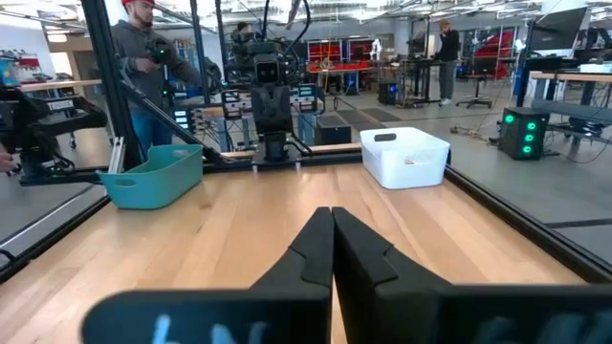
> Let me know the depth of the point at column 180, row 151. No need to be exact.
Approximately 73 centimeters.
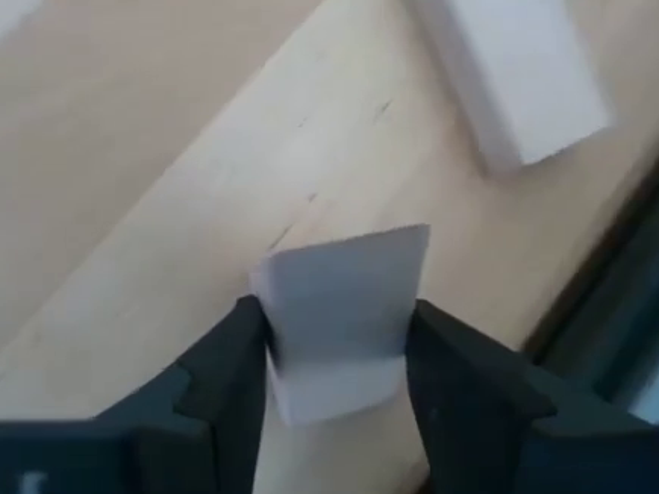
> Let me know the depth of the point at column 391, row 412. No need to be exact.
Approximately 13 centimeters.
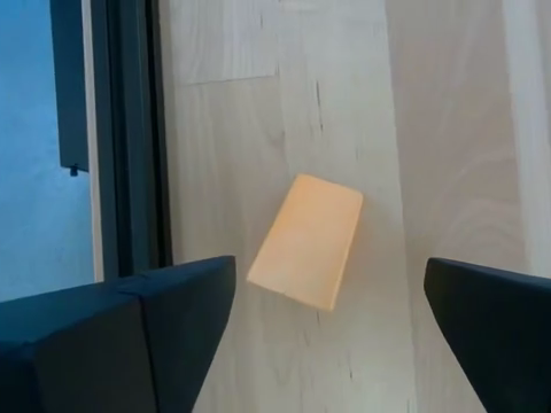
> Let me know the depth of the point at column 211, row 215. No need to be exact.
Approximately 16 centimeters.
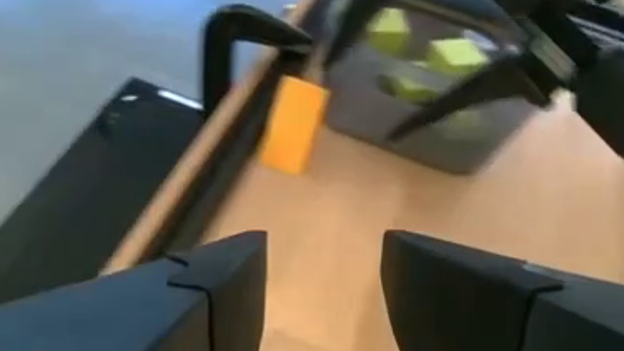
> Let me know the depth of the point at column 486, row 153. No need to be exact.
Approximately 37 centimeters.
